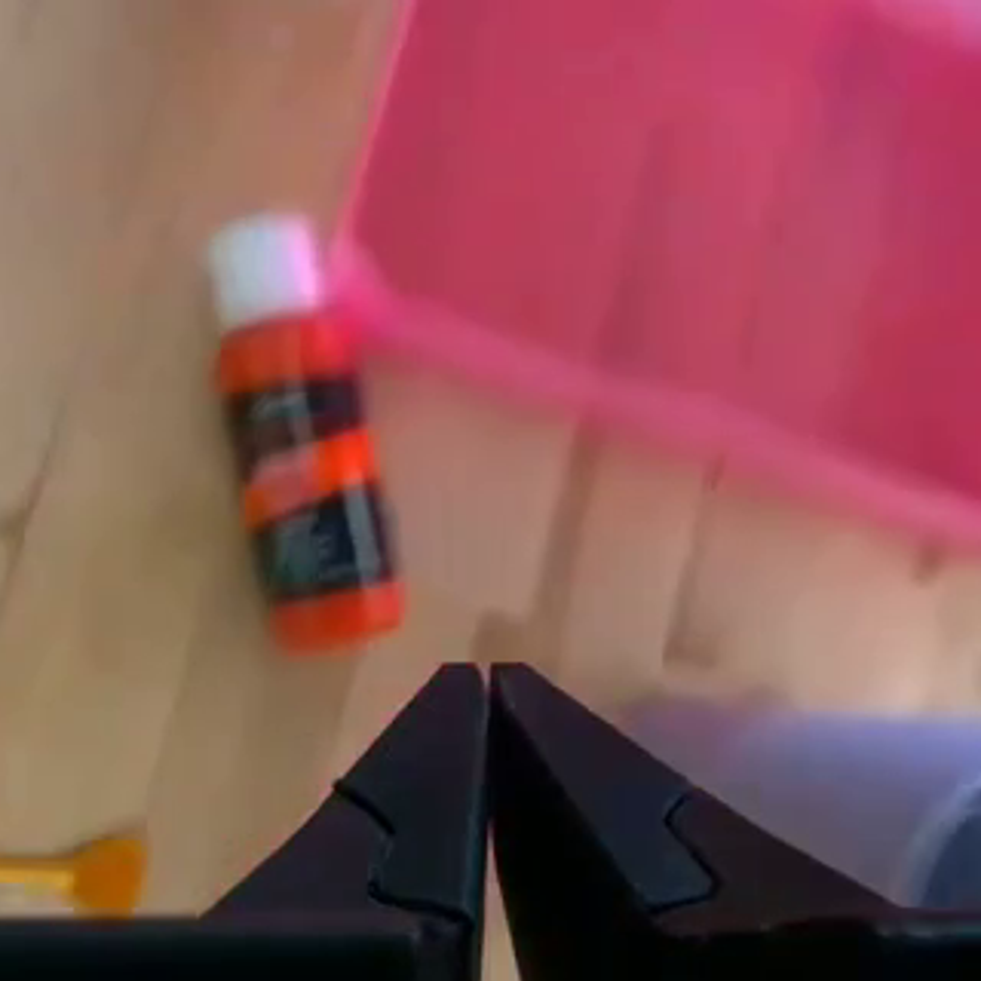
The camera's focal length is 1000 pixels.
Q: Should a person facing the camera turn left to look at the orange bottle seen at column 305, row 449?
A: no
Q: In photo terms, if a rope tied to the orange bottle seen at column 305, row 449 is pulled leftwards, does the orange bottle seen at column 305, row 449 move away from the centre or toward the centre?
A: away from the centre
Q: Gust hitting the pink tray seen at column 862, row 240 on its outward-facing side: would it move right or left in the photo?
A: left
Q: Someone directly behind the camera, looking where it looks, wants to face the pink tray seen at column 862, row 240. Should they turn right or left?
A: right
